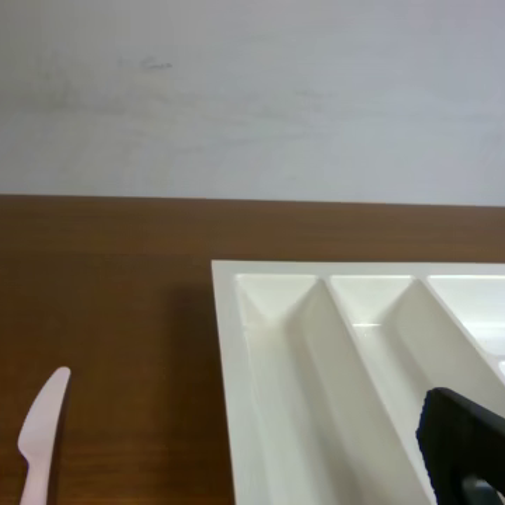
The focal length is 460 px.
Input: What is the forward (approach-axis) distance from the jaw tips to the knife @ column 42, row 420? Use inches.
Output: 5.6in.
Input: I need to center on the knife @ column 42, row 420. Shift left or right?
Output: Left.
